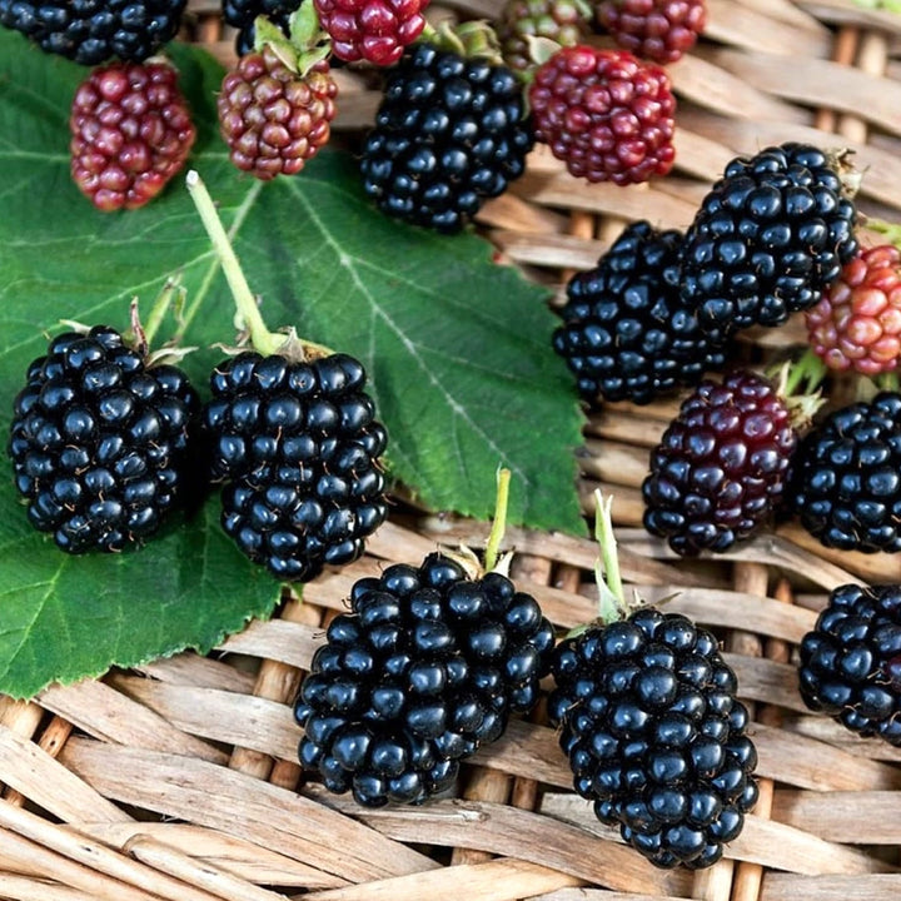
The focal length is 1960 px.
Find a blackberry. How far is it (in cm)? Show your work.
Pixel: (419, 678)
Edges: (319, 773), (514, 588)
Apparent span = √((514 - 319)² + (773 - 588)²) = 269 px
Actual span ≈ 2.8 cm
Depth = focal length × actual span / apparent span = 1960 × 2.8 / 269 = 20.4 cm
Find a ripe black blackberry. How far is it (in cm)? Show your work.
Pixel: (653, 726)
Edges: (598, 503), (706, 866)
Apparent span = √((706 - 598)² + (866 - 503)²) = 379 px
Actual span ≈ 3.9 cm
Depth = focal length × actual span / apparent span = 1960 × 3.9 / 379 = 20.2 cm
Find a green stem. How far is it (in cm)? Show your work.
Pixel: (233, 269)
Edges: (190, 172), (268, 354)
Apparent span = √((268 - 190)² + (354 - 172)²) = 198 px
Actual span ≈ 2.2 cm
Depth = focal length × actual span / apparent span = 1960 × 2.2 / 198 = 21.8 cm
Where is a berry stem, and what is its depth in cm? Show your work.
Pixel: (498, 519)
Edges: (489, 571), (506, 468)
Apparent span = √((506 - 489)² + (571 - 468)²) = 104 px
Actual span ≈ 1.1 cm
Depth = focal length × actual span / apparent span = 1960 × 1.1 / 104 = 20.7 cm
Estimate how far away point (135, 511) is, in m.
0.216
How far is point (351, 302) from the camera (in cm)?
24.6
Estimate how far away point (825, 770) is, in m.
0.223
